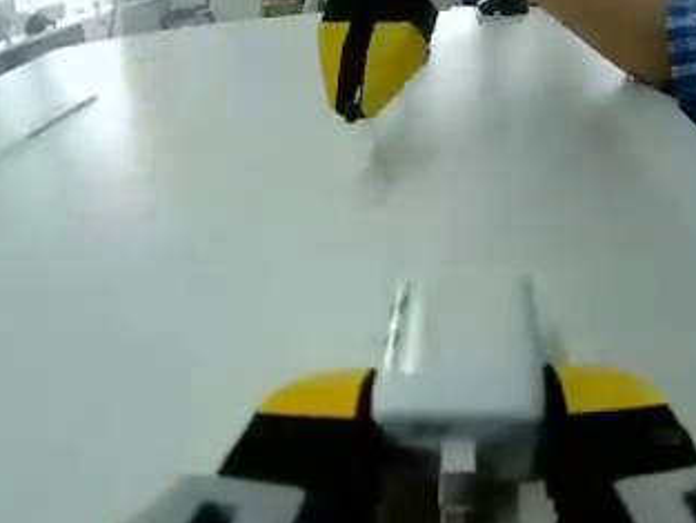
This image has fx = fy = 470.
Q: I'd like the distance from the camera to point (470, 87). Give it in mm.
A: 341 mm
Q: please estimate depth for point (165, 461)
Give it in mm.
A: 122 mm
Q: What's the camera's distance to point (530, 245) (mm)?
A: 177 mm
